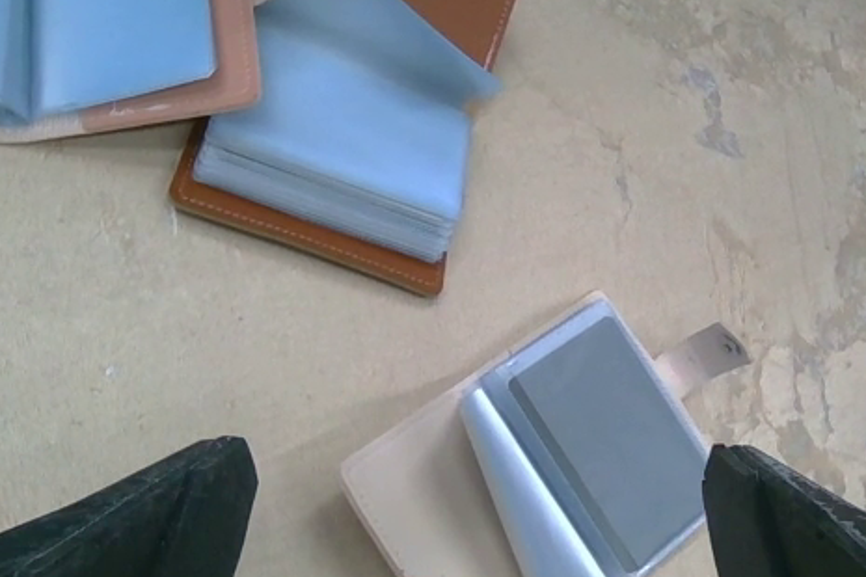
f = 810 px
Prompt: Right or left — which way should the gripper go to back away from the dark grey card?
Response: left

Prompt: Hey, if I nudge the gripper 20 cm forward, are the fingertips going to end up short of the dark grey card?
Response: No.

